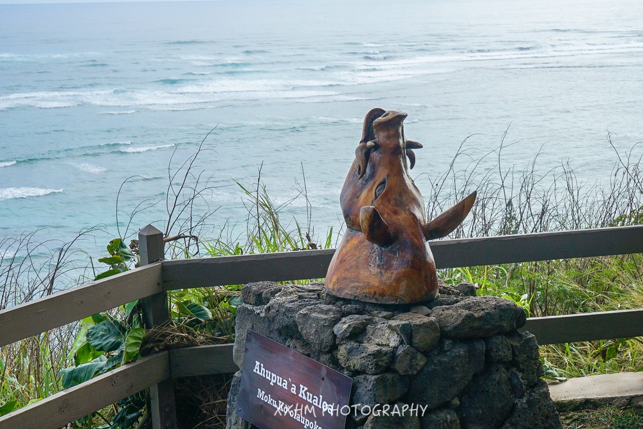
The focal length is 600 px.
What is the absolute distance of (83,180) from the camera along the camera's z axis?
14.9 m

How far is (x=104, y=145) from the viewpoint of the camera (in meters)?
18.1

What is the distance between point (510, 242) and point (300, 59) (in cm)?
2503

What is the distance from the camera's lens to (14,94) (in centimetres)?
2273

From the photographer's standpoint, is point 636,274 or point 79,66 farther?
point 79,66

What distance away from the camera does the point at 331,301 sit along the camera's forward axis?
2.36 m

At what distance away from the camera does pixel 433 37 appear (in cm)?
3192

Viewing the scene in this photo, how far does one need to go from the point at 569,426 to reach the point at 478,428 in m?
1.47

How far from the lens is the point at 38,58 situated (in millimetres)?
29109

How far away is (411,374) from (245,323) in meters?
0.85

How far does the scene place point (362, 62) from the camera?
26.3m

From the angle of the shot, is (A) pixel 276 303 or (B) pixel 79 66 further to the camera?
(B) pixel 79 66

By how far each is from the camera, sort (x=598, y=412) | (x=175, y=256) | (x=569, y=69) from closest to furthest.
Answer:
(x=598, y=412) → (x=175, y=256) → (x=569, y=69)

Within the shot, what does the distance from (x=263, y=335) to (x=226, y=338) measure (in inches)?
47.3

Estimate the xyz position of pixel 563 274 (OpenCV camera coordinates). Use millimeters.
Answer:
(2018, 499, 4961)

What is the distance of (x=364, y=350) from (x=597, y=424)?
2.02 metres

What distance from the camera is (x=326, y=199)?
35.4ft

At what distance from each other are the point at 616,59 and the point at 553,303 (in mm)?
21576

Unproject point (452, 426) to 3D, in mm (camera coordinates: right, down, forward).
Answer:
(464, 748, 2098)

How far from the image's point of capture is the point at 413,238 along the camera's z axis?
2.27 meters

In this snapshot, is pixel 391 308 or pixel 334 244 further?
pixel 334 244

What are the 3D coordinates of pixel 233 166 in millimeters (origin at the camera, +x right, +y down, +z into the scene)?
(-2134, -1148, 14359)

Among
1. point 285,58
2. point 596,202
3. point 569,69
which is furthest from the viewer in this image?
point 285,58
